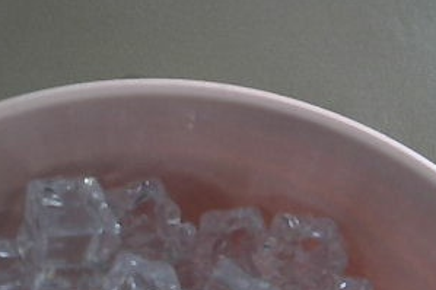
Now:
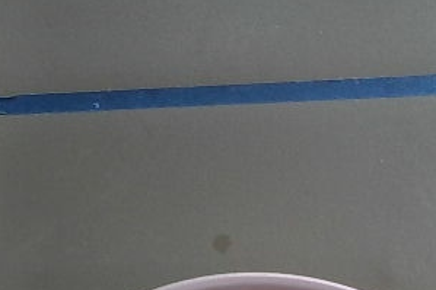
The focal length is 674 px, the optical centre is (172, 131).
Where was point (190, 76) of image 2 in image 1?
out of view
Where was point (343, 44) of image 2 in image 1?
out of view
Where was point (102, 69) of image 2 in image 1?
out of view
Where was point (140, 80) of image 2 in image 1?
out of view
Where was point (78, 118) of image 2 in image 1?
out of view
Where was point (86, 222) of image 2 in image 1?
out of view
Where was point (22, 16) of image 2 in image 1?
out of view
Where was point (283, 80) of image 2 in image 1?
out of view
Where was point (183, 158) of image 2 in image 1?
out of view
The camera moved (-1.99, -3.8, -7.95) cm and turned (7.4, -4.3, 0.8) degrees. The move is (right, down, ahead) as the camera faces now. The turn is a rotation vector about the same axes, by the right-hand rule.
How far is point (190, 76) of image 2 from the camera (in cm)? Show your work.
In image 1: out of view, so can't triangulate
Depth by eye ≈ 33.7 cm
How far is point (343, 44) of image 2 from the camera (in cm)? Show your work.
In image 1: out of view, so can't triangulate
Depth by eye ≈ 33.6 cm
